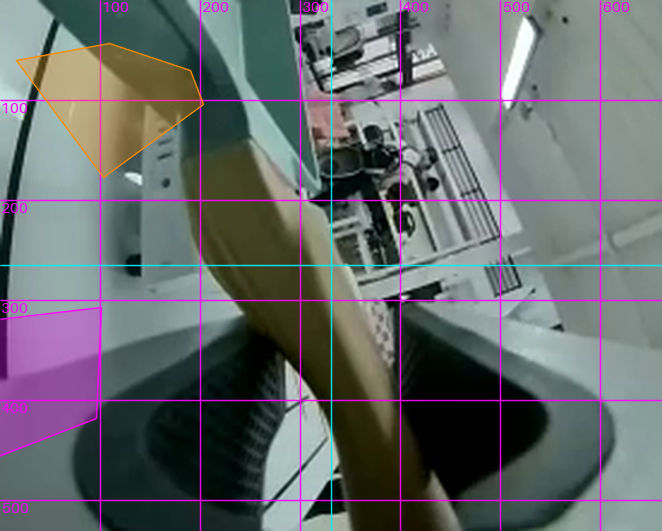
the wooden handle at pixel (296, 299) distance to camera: 0.10 meters
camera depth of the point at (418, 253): 3.81 meters
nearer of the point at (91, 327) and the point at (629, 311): the point at (91, 327)
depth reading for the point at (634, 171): 2.18 meters
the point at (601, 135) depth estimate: 2.38 meters
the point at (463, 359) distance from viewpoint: 0.09 meters
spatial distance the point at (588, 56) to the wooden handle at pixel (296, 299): 3.14 meters
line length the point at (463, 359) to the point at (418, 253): 3.83 meters
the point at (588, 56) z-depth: 2.05 meters
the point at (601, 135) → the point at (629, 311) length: 1.66 meters
